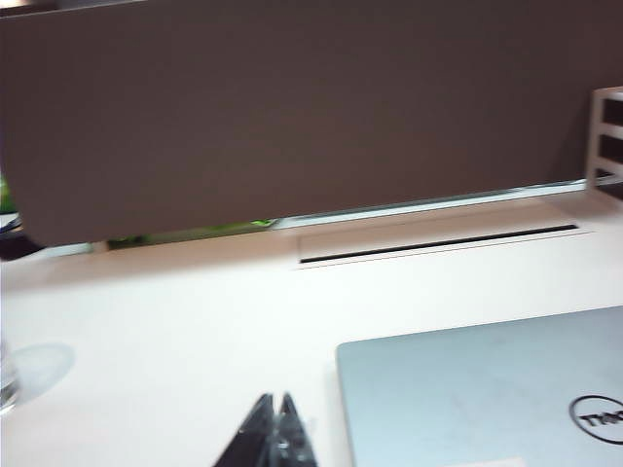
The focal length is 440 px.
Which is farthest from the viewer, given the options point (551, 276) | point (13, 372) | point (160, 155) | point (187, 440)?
point (160, 155)

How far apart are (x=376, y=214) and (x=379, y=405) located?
442mm

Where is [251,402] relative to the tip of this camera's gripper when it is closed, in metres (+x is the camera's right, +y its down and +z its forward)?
(-0.046, 0.097, 0.262)

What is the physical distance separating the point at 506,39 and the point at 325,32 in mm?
242

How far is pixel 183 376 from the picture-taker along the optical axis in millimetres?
399

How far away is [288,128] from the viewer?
62.7 centimetres

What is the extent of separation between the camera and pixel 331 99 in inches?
24.16

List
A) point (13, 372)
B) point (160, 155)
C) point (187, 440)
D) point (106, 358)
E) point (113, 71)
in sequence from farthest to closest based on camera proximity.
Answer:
point (160, 155) > point (113, 71) > point (106, 358) > point (13, 372) > point (187, 440)

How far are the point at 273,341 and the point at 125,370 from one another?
139 millimetres

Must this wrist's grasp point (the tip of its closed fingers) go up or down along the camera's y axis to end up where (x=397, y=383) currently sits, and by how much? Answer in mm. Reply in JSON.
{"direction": "down", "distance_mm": 73}

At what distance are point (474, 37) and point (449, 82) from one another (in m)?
0.062

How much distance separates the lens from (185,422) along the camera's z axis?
345 mm

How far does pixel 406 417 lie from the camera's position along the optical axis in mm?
298

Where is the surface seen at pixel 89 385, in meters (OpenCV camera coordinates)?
(-0.208, 0.136, 0.400)

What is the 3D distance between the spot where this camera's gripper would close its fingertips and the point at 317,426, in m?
0.253

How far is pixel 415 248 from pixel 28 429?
17.82 inches

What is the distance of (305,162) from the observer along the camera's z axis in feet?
2.130

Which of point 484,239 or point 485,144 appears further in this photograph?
point 485,144

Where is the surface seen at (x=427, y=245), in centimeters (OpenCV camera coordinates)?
(14.5, 1.5, 59.4)

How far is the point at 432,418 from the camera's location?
29.4 centimetres

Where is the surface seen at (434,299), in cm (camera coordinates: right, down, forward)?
(12.2, 6.9, 47.0)

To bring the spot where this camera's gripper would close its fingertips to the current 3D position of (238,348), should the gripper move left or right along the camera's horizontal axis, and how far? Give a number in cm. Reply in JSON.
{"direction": "left", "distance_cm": 7.0}

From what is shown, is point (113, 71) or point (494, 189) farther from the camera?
point (494, 189)

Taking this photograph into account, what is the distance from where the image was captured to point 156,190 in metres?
0.657

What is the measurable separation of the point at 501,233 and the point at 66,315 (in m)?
0.561

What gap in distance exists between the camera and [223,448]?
318 mm

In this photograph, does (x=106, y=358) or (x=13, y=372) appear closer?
(x=13, y=372)
